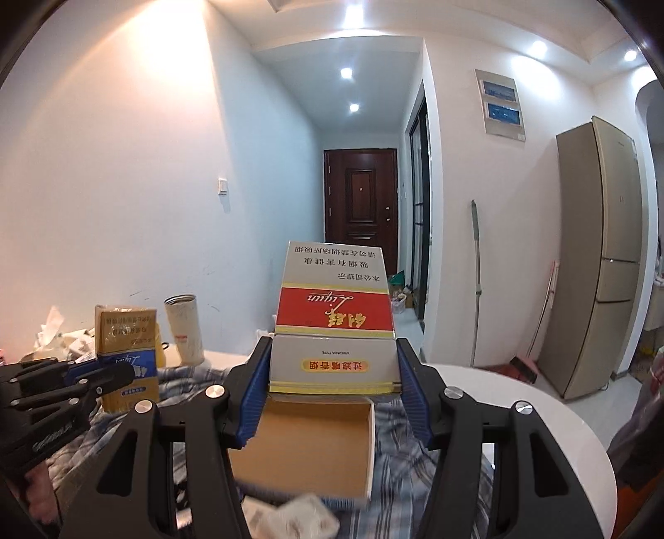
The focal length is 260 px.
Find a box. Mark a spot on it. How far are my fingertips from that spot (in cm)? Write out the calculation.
Where the fingertips would meet: at (332, 347), depth ≈ 12.9 cm
Box: at (335, 345), depth ≈ 10.7 cm
Forward = object depth - fingertip depth = 10.7 - 12.9 = -2.2 cm
Right of the fingertips ≈ 0.1 cm
Down from the fingertips ≈ -0.7 cm
Distance = sqrt(forward^2 + right^2 + down^2) = sqrt((-2.2)^2 + 0.1^2 + (-0.7)^2) = 2.3 cm
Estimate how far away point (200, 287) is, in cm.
117.6
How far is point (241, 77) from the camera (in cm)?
125.0
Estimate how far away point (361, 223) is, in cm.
411.4
